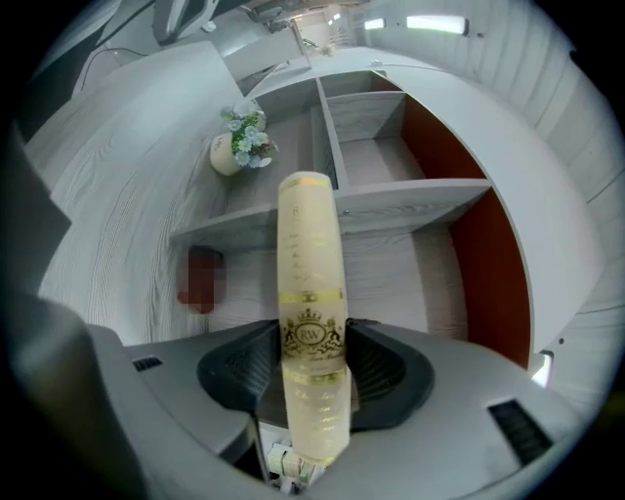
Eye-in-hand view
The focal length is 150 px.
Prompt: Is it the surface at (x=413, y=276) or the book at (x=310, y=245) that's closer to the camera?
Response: the book at (x=310, y=245)

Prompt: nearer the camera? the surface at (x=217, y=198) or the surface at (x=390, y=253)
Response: the surface at (x=390, y=253)

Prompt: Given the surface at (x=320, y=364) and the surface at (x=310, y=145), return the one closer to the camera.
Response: the surface at (x=320, y=364)

